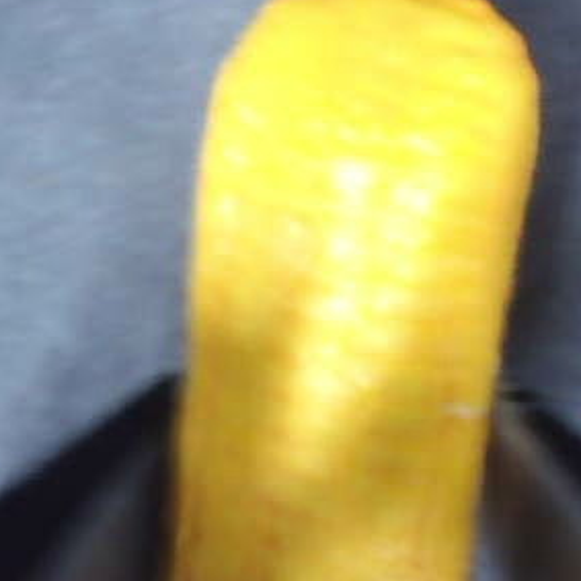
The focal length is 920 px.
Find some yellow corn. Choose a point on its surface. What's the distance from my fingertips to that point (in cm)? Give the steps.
Where the fingertips would meet: pixel (346, 441), depth ≈ 12.3 cm
Yellow corn: pixel (370, 140), depth ≈ 9.6 cm
Forward = object depth − fingertip depth = 9.6 − 12.3 = -2.7 cm
Right of the fingertips ≈ 0.2 cm
Down from the fingertips ≈ -3.8 cm
Distance = √(forward² + right² + down²) = √((-2.7)² + 0.2² + (-3.8)²) = 4.7 cm
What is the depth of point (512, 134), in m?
0.100
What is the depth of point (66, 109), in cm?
14.2
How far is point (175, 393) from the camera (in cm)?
12.0
